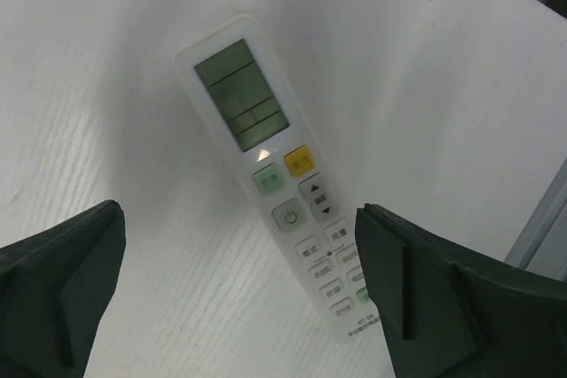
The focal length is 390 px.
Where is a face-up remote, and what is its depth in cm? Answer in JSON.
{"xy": [241, 96], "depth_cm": 15.2}
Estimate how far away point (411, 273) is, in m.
0.10
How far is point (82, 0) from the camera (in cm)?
15.4
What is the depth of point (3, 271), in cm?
7.8
